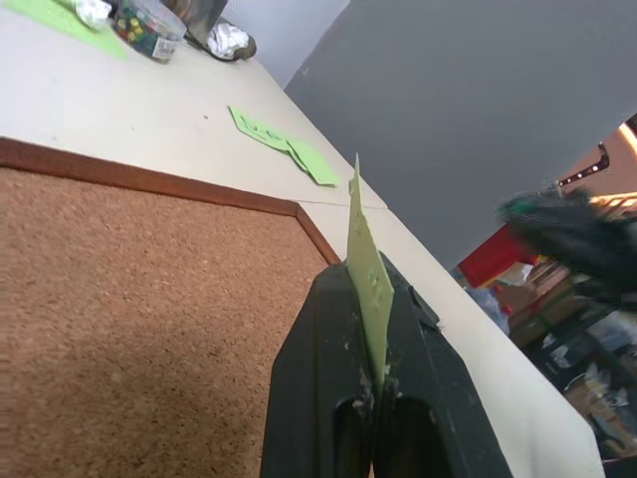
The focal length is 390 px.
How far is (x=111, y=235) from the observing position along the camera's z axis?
0.165 meters

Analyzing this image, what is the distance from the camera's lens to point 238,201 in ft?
0.849

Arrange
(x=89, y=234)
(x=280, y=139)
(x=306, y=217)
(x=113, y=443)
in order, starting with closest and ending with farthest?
1. (x=113, y=443)
2. (x=89, y=234)
3. (x=306, y=217)
4. (x=280, y=139)

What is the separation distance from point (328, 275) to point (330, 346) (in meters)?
0.020

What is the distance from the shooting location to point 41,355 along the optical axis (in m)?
0.114

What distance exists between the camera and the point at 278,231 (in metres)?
0.271

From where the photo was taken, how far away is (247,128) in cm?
41.7

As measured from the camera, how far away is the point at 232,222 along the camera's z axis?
23.8 centimetres

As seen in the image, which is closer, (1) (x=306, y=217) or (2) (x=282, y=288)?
(2) (x=282, y=288)

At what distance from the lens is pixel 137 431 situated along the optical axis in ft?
0.383

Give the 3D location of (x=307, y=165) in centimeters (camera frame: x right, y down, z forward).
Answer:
(-1.4, -8.8, 46.0)

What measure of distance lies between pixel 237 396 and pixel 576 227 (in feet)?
0.571

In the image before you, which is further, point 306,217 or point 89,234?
point 306,217

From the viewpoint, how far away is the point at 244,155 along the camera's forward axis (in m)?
0.362

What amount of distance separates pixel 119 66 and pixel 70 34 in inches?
1.50

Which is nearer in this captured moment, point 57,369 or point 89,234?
point 57,369

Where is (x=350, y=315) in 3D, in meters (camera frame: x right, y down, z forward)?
(0.006, 0.013, 0.069)

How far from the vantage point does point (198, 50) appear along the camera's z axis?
514 millimetres

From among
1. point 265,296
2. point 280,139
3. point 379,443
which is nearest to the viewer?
point 379,443

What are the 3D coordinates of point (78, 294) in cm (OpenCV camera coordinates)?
(-8.4, 1.9, 13.5)

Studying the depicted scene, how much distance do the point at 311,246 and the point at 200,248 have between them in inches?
4.20

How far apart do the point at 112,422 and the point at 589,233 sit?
214 mm

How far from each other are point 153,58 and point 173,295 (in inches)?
12.11
